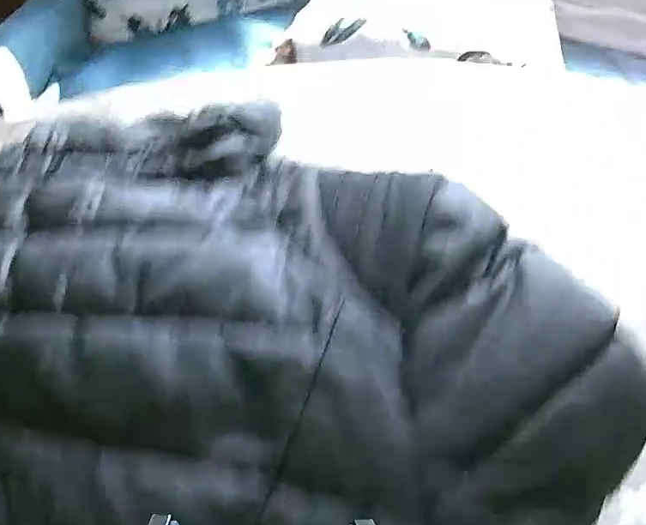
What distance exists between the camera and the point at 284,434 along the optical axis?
0.137 meters

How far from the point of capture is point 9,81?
1.059 meters

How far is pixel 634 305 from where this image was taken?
250mm

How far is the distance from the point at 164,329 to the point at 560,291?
0.123 metres

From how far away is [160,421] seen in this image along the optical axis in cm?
14.2

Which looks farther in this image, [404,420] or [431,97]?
[431,97]

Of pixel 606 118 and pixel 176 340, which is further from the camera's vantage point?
pixel 606 118

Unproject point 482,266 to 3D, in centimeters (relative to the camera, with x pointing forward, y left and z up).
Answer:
(16.4, -5.1, 0.0)

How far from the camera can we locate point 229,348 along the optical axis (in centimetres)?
15.2

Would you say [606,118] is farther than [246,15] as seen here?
No

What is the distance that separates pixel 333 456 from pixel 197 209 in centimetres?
11.2

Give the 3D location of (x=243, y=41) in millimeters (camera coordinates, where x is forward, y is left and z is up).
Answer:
(1198, 175, 549)

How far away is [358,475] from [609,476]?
7.3 cm

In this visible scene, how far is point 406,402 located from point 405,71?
33.8cm

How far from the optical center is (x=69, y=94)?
1.145 metres

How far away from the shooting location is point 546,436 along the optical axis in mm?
126

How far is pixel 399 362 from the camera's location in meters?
0.152
